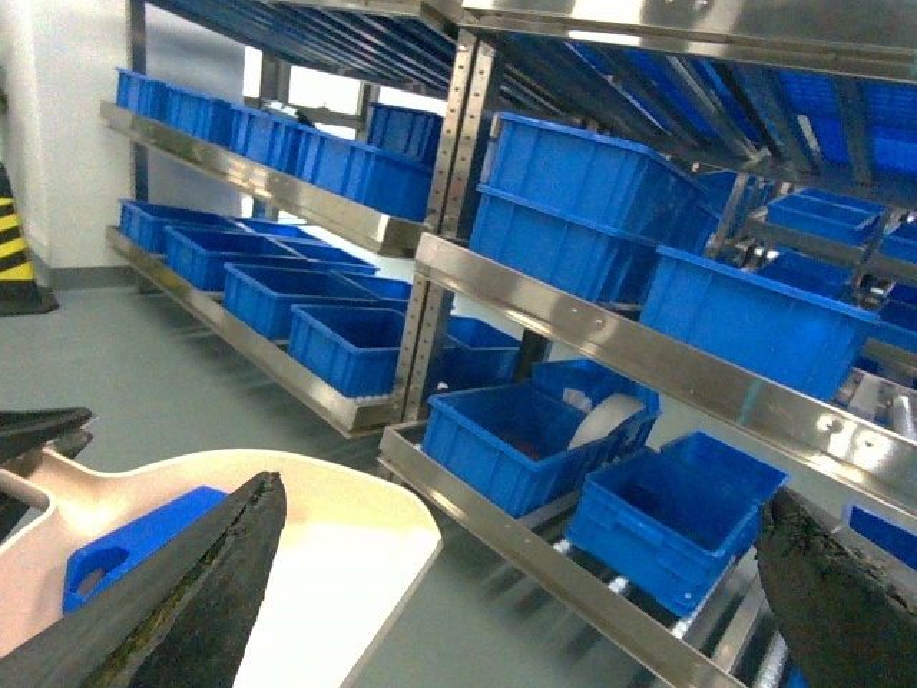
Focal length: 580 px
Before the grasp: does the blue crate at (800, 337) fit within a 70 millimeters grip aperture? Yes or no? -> No.
